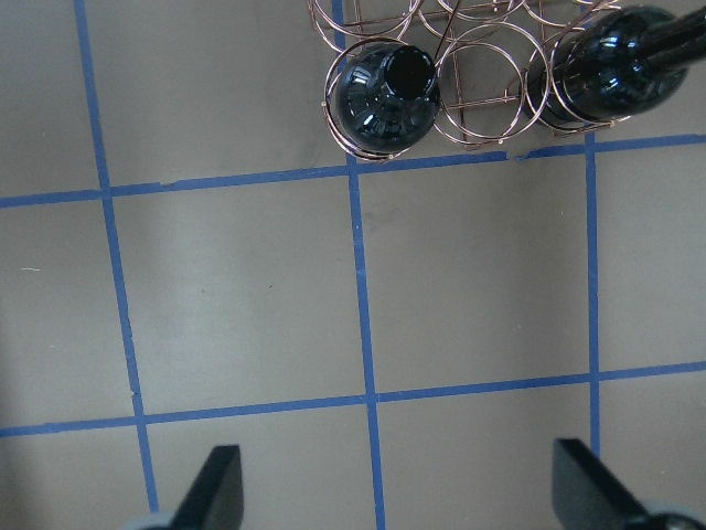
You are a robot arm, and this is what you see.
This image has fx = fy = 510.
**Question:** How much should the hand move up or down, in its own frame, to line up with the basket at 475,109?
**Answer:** It's 17.8 centimetres up.

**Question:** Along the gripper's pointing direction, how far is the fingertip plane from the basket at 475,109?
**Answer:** About 35.7 centimetres.

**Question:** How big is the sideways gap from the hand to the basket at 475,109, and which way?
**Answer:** It comes to 10.5 centimetres right.

